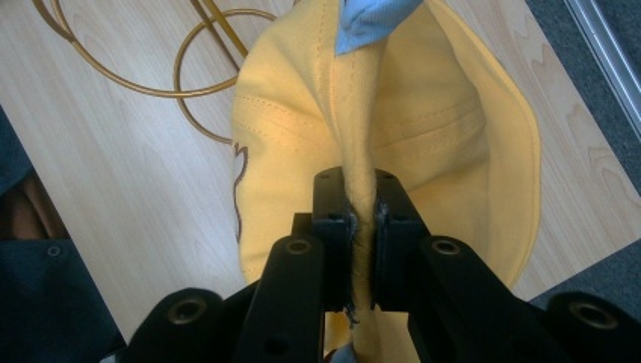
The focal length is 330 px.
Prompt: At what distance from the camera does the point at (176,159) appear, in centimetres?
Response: 38.3 centimetres

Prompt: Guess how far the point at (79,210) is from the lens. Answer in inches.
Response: 15.0 inches

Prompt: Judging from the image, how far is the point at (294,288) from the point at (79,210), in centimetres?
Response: 42.2 centimetres

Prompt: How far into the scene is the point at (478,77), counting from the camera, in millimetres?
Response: 196 millimetres

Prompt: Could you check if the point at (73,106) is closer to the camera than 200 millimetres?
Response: nope

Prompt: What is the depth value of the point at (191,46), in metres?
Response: 0.387 metres

